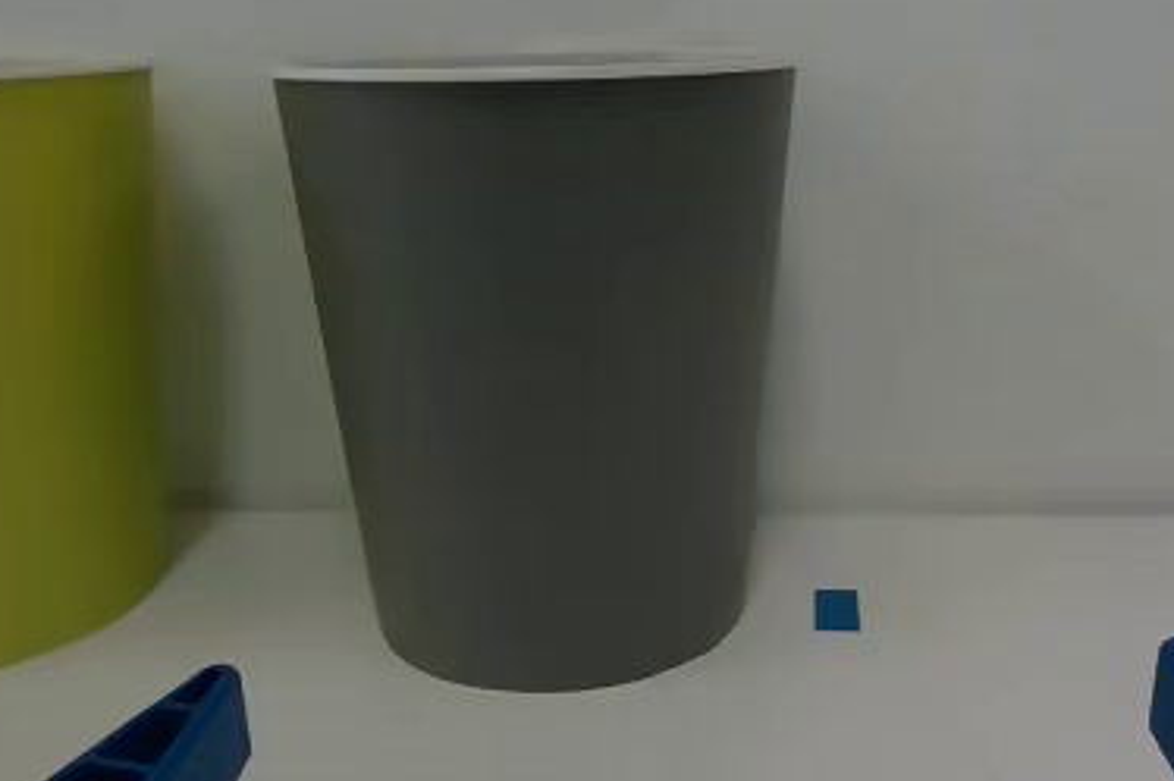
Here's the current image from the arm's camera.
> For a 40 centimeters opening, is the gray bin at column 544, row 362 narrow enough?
yes
